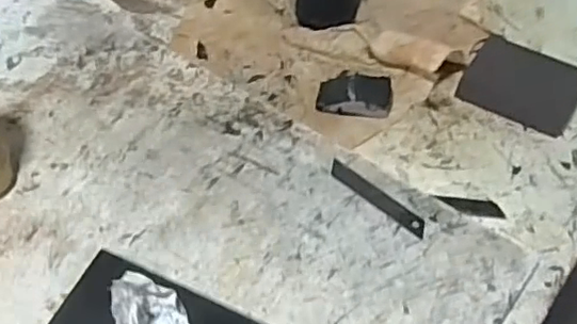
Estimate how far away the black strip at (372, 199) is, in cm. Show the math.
Endpoints: (331, 166), (424, 231)
Real span: about 9.5 cm
Apparent span = sqrt((424 - 331)^2 + (231 - 166)^2) = 113 px
Focal length: about 630 px
Distance = focal length * real span / apparent span = 630 * 9.5 / 113 = 53.0 cm
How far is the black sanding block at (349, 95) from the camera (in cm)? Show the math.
Endpoints: (318, 90), (393, 99)
Real span: about 7.0 cm
Apparent span = sqrt((393 - 318)^2 + (99 - 90)^2) = 76 px
Distance = focal length * real span / apparent span = 630 * 7.0 / 76 = 58.0 cm
